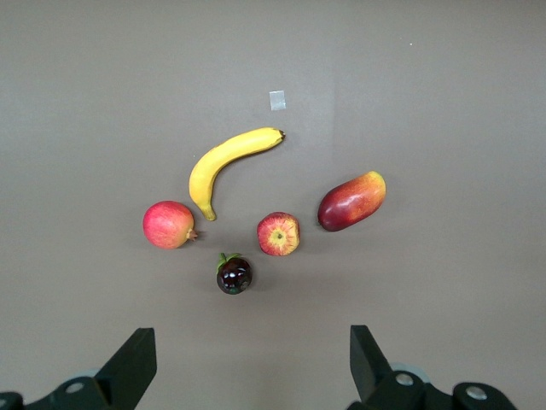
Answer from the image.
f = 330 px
> Hey, is the dark purple round fruit at (234,277) within 20 cm of your fingertips right now? True or false?
False.
> what in-plane offset gets the end effector aligned with the banana at (254,141) in the wrist cam view
Roughly is fine. Tell me briefly.
Needs 2 cm left and 14 cm up to point at the banana at (254,141).
> what correction lines the end effector up with the oblong red-yellow mango-like fruit at (357,198)? horizontal and vertical
Roughly is fine. Tell me briefly.
Adjust 13 cm right and 5 cm up.
> How far is the small red-and-yellow apple at (277,230) from the end effector fingertips? Roughly is fine. Tell me briefly.
roughly 34 cm
> Report the distance the banana at (254,141) lies ahead of the fingertips along the gripper's heading. Roughly is fine. Tell me briefly.
37 cm or so.
> how far do the fingers have to go forward to get to the oblong red-yellow mango-like fruit at (357,198)
Roughly is fine. Tell me briefly.
Looks like 34 cm.
